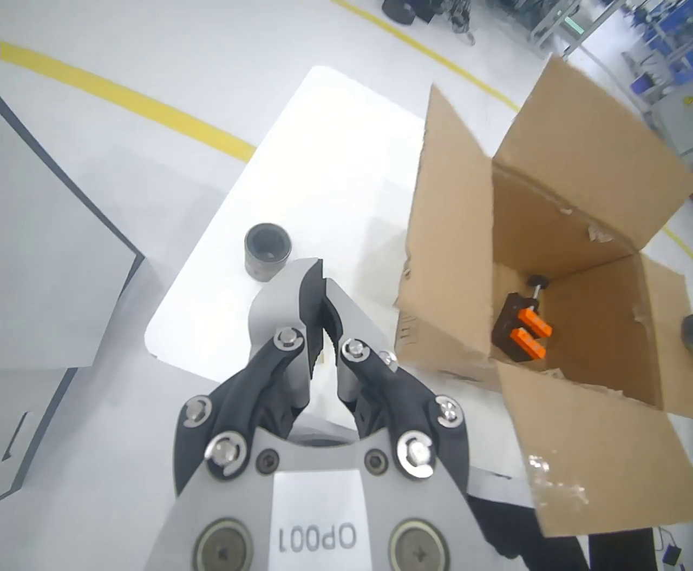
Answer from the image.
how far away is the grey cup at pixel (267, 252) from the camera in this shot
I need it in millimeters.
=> Estimated at 284mm.
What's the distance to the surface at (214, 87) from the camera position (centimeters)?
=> Roughly 111.3cm.
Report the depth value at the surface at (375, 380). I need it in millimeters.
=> Looks like 81mm.
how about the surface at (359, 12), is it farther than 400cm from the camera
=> No.
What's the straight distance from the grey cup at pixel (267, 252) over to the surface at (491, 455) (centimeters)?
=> approx 42.8cm
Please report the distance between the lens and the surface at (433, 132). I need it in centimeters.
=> Approximately 21.7cm.
